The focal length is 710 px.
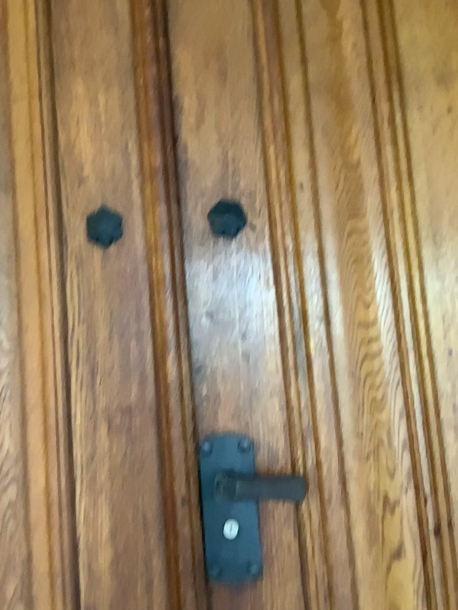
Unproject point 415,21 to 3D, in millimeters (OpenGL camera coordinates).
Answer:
(305, 465, -1169)

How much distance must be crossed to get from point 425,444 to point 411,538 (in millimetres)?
138

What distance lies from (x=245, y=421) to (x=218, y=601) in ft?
0.90

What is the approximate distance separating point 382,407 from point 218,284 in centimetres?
32

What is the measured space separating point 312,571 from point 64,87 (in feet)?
2.88

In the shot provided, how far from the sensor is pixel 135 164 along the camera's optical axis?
1.17m

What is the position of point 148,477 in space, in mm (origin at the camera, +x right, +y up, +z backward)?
(-127, -272, -1111)

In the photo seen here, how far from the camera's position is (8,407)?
1137mm

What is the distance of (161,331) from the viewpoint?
3.66 ft

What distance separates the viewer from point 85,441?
112 centimetres

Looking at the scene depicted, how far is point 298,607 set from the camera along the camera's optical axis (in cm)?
108

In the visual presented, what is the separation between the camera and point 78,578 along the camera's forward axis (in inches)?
43.0

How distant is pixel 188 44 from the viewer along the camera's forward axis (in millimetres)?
1190

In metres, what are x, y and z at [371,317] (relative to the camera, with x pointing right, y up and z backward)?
(0.22, -0.02, -1.11)

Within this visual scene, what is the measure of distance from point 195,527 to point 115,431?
195 millimetres

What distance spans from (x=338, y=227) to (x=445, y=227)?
0.16 meters

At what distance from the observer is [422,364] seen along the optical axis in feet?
3.58

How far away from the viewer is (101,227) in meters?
1.16
